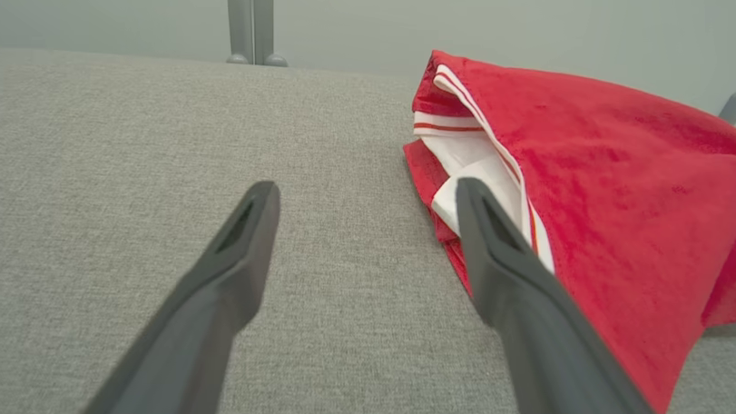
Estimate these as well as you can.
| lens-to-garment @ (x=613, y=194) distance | 22.9cm |
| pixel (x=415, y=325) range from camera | 21.5cm |
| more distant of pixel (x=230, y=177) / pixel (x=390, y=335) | pixel (x=230, y=177) |
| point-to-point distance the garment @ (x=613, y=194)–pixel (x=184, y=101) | 29.6cm |
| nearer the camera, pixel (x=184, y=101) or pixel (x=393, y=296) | pixel (x=393, y=296) |
